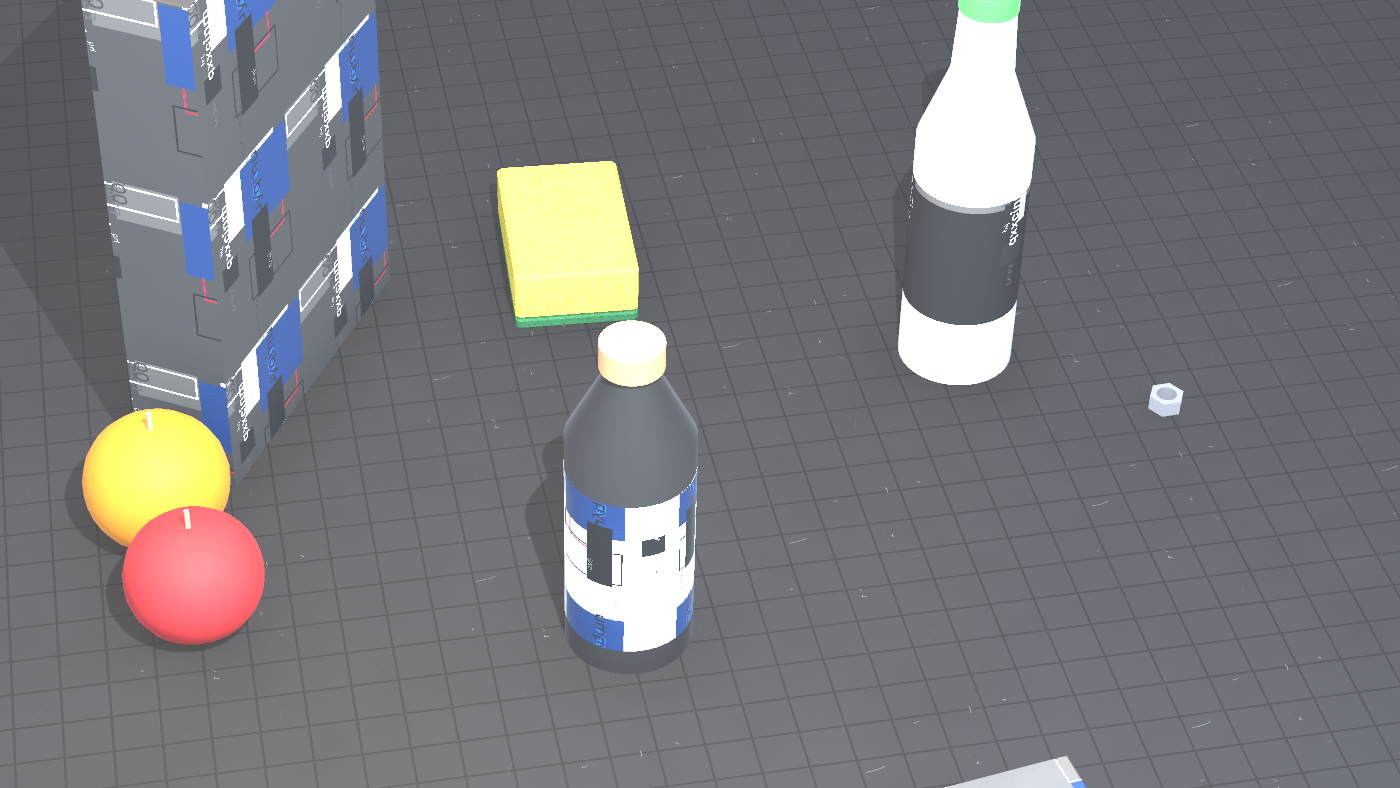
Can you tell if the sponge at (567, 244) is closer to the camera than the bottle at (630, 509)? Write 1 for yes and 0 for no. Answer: 0
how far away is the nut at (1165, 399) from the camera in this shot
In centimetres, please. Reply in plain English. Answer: The estimated depth of the nut at (1165, 399) from the camera is 156 centimeters.
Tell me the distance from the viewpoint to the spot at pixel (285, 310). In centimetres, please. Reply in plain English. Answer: The z-distance from the camera to the spot at pixel (285, 310) is 149 centimeters.
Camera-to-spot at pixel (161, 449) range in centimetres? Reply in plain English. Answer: Relative to the camera, the spot at pixel (161, 449) sits at a depth of 141 centimeters.
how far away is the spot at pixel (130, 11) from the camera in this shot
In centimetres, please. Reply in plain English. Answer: Along the camera's viewing axis, the spot at pixel (130, 11) is 132 centimeters out.
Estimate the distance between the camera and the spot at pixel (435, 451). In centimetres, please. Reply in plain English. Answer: From the viewpoint of this photo, the spot at pixel (435, 451) is 151 centimeters away.
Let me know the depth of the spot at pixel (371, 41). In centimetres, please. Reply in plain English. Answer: The spot at pixel (371, 41) appears at a camera distance of 151 centimeters.
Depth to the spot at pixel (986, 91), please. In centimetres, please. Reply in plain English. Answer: The spot at pixel (986, 91) lies at roughly 146 centimeters from the camera.
